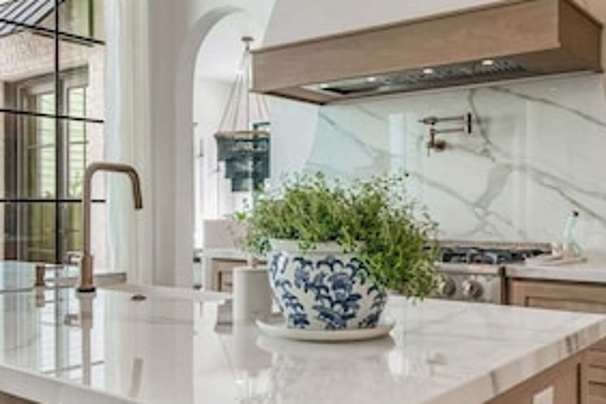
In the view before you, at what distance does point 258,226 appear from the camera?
1.28 meters

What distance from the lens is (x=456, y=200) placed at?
12.0ft

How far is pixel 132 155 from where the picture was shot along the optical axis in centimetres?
481

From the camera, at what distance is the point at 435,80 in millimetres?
3528

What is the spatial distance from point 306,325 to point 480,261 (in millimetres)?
2110

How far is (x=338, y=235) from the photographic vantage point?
1201 mm

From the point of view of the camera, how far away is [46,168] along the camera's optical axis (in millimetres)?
4520

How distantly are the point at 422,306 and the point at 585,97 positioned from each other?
2023 millimetres

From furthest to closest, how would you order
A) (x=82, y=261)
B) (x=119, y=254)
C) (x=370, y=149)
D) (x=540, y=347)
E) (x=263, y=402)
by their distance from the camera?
(x=119, y=254), (x=370, y=149), (x=82, y=261), (x=540, y=347), (x=263, y=402)

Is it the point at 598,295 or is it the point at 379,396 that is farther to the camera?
the point at 598,295

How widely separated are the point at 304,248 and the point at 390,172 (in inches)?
106

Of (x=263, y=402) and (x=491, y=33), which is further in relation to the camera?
(x=491, y=33)

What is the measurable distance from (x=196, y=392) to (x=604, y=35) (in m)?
2.92

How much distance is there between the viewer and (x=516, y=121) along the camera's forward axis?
3.46m

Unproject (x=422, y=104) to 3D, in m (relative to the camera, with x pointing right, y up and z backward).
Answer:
(0.63, 0.52, -3.77)

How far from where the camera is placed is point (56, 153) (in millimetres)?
4583

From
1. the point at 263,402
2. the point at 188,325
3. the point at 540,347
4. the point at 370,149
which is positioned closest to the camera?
the point at 263,402

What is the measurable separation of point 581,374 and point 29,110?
3.89 meters

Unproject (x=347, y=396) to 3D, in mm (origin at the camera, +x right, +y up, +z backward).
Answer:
(54, -243, -891)

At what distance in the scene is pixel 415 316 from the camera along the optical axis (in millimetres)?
1503

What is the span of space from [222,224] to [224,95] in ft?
19.7

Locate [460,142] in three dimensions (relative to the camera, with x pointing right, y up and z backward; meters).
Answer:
(0.80, 0.30, -3.65)
